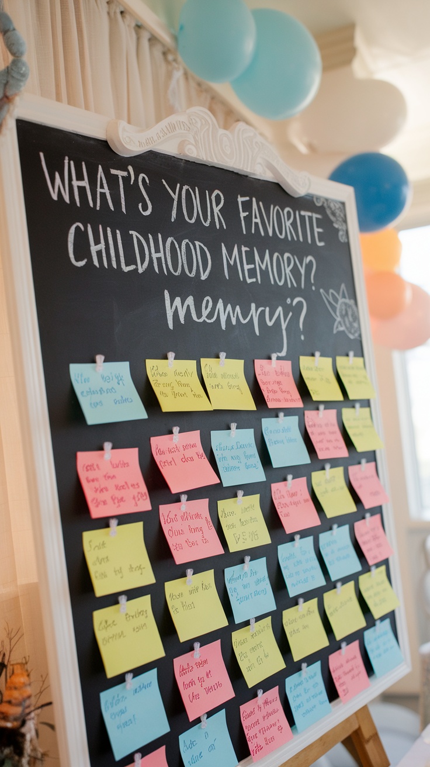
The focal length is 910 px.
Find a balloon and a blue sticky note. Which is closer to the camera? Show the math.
Balloon: at (352, 114), depth ≈ 180.5 cm
Blue sticky note: at (133, 714), depth ≈ 107.2 cm
Depths: 107.2 < 180.5
Answer: blue sticky note
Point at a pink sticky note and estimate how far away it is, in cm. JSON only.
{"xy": [203, 680], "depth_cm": 114.7}
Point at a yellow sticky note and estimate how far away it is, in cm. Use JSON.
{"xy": [127, 636], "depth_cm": 108.0}
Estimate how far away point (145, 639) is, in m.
1.093
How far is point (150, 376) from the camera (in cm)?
114.0
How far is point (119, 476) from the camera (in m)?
1.093
